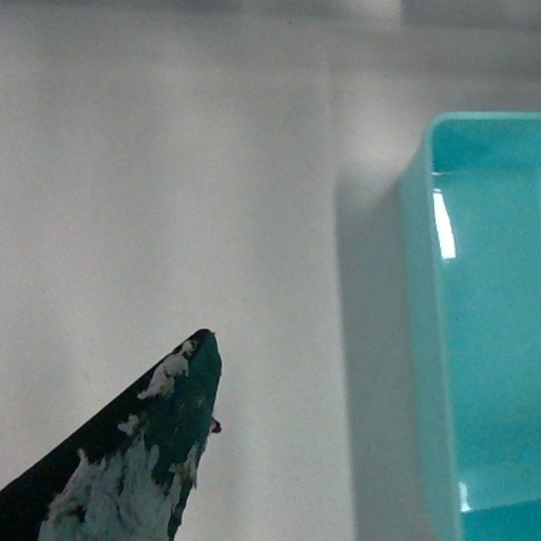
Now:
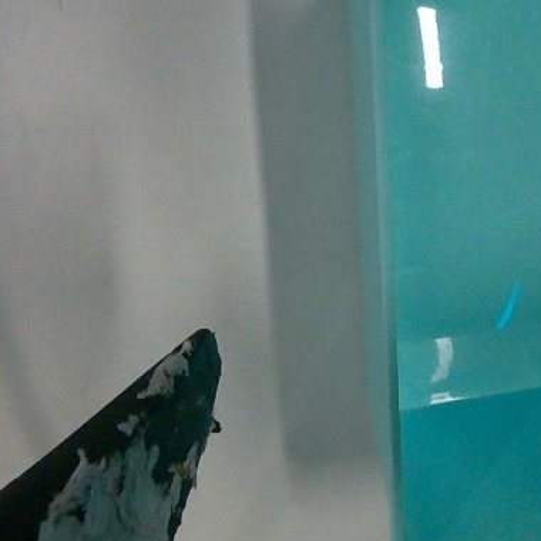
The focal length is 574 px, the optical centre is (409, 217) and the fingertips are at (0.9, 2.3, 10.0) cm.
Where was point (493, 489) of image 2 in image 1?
out of view
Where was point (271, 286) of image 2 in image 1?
[348, 411]
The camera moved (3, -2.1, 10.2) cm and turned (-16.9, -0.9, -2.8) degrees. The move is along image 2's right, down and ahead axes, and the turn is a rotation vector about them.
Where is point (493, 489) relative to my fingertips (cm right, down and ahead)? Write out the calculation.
In image 1: out of view, so can't triangulate
Estimated depth ≈ 22.9 cm
Right of the camera ≈ 3.4 cm
Down from the camera ≈ 11.0 cm
From the fingertips = (right, down, depth) − fingertips = (3.4, 11.0, 22.9) − (0.9, 2.3, 10.0) = (2.5, 8.7, 12.9) cm
Is that point where the fingertips would close? no
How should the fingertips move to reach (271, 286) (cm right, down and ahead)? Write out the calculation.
In image 1: (348, 411)
Lens distortion: small
Corrected for the turn = (348, 411) rotated by (16.9, 0.9, 2.8) degrees = (355, 232)
Parallax in x = 355 − 271 = 84 px
Pixels from centre = 355 − 409 = -54 px
Depth = (focal length × move right − pixels from centre × move ahead) / parallax = (574 × 3 − (-54) × 10.2) / 84 = (1722 − (-550.8)) / 84 = 2272.8 / 84 = 27.1 cm
Right of the camera = (x − centre x) × depth / focal length = (271 − 409) × 27.1 / 574 = -6.5 cm
Down from the camera = (y − centre y) × depth / focal length = (286 − 217) × 27.1 / 574 = 3.3 cm
From the fingertips = (right, down, depth) − fingertips = (-6.5, 3.3, 27.1) − (0.9, 2.3, 10.0) = (-7.4, 1.0, 17.1) cm
Is that point where the fingertips would close? no
